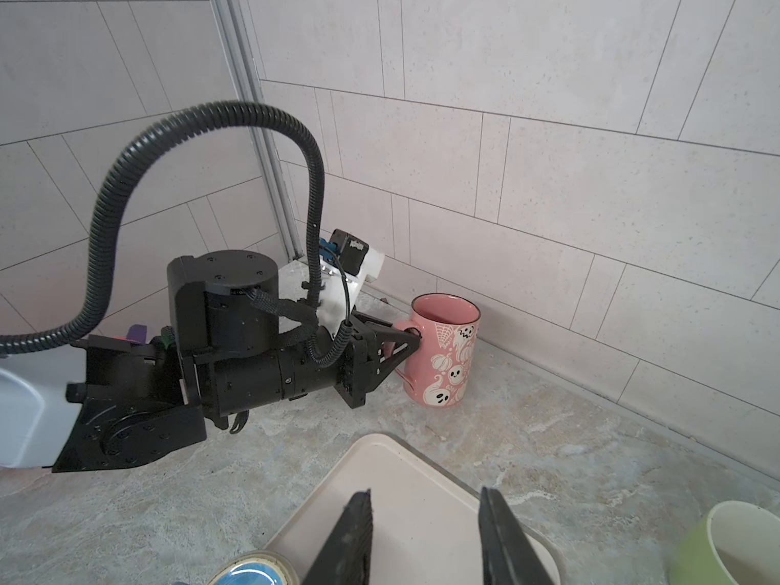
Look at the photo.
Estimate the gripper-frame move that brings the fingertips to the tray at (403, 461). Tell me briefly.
Go 3.4 cm left, 28.2 cm down and 25.8 cm forward.
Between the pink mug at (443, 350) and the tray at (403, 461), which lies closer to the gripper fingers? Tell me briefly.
I'd say the pink mug.
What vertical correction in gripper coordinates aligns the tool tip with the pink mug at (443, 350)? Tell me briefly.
Go 12.1 cm down.
